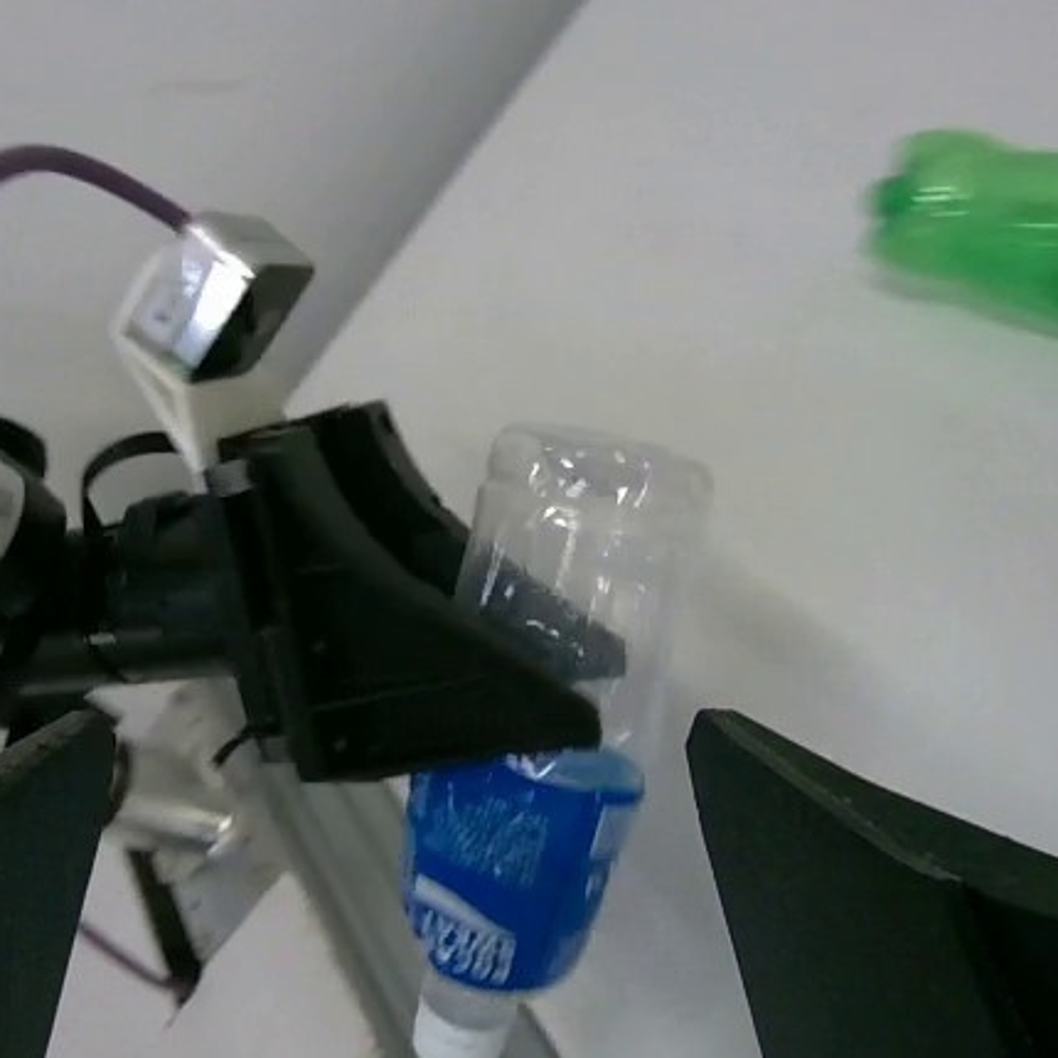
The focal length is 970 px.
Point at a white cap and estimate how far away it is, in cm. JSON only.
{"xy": [461, 1054], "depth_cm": 31.2}
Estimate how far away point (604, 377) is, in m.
0.57
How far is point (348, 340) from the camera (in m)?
0.78
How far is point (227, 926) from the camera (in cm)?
59.8
